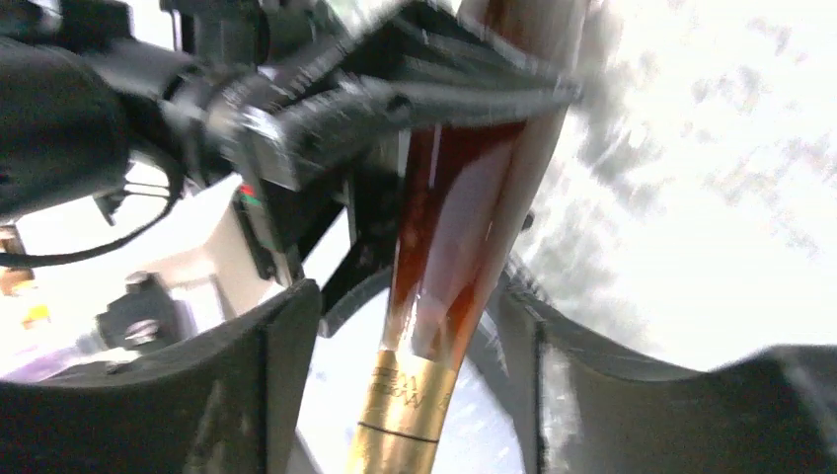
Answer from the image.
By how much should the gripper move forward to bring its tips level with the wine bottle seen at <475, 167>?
The wine bottle seen at <475, 167>: 1.7 in.
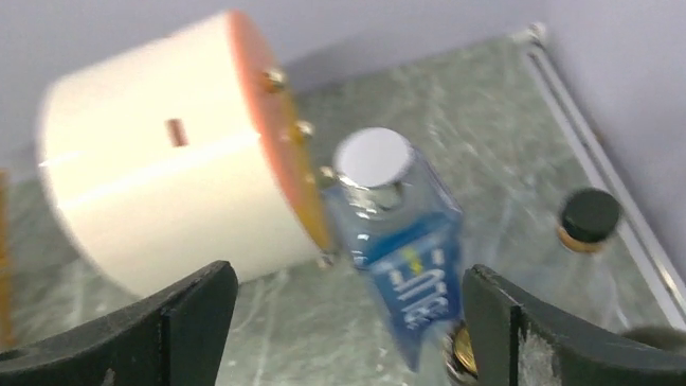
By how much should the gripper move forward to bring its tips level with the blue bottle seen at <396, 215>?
The blue bottle seen at <396, 215>: 2.3 in.
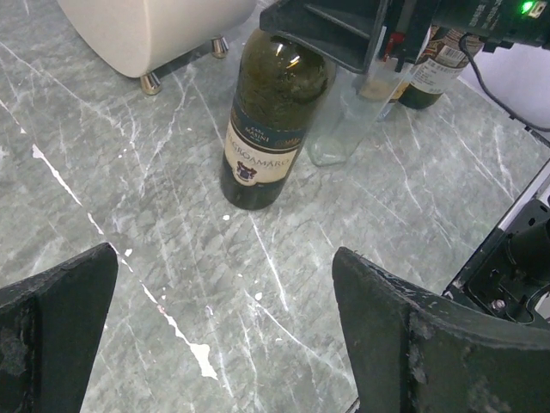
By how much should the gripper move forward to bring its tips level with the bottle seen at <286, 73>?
The bottle seen at <286, 73>: 6.5 in.
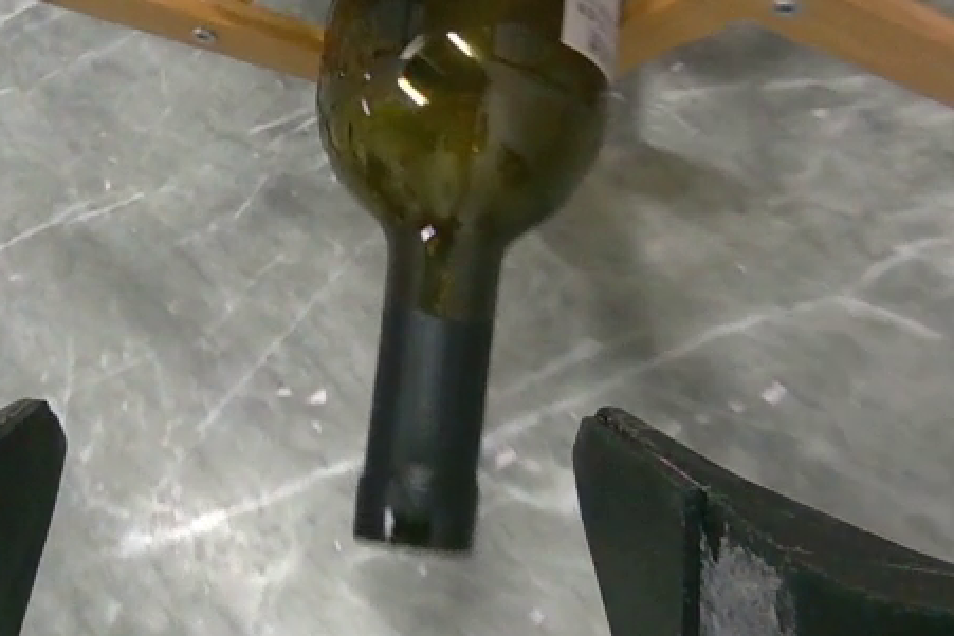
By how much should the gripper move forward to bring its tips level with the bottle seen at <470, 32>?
The bottle seen at <470, 32>: 4.2 in.
